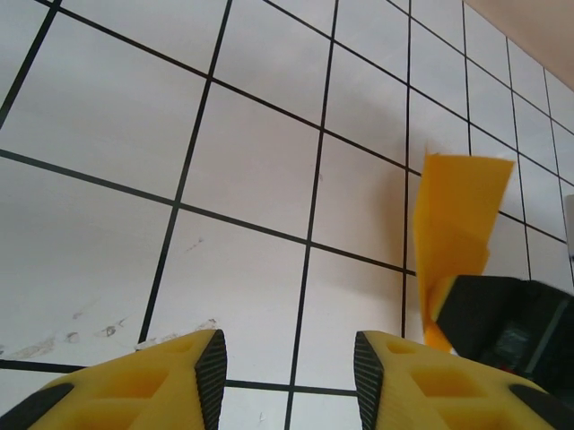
Input: Would the spot at <504, 349> be farther from the viewpoint than the spot at <505, 252>?
[A] Yes
[B] No
Output: B
Input: Please tell me the depth of the spot at <468, 118> as seen from the camera.
[A] 80.4 cm
[B] 41.8 cm
Output: B
Input: If I'm looking through this camera, how far away is the spot at <393, 154>?
[A] 65.1 cm
[B] 33.6 cm
Output: B
Input: Which one is more distant from the lens: the spot at <450, 77> or the spot at <501, 29>?
[A] the spot at <450, 77>
[B] the spot at <501, 29>
Output: B
